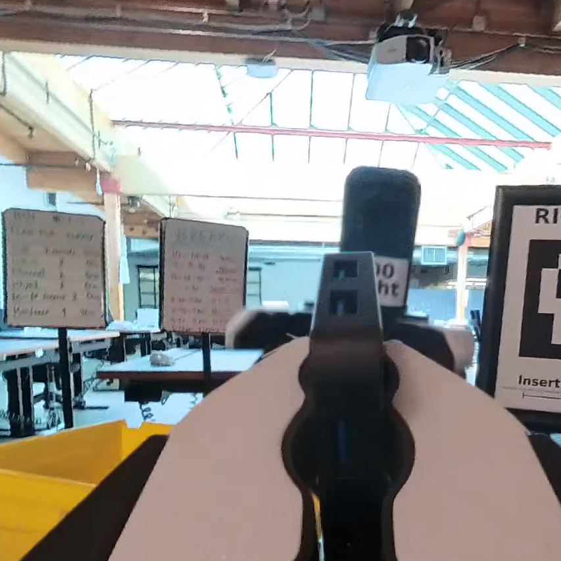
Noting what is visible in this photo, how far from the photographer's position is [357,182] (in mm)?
312

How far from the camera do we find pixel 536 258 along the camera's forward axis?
25.06 inches

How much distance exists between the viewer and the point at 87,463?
601 millimetres

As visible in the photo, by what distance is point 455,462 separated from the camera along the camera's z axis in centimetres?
8.0

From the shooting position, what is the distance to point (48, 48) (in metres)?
4.540

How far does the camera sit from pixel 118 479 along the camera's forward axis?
0.279 feet

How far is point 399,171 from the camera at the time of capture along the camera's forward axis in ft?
1.015

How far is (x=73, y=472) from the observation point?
1.931ft

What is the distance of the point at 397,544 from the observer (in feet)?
0.218
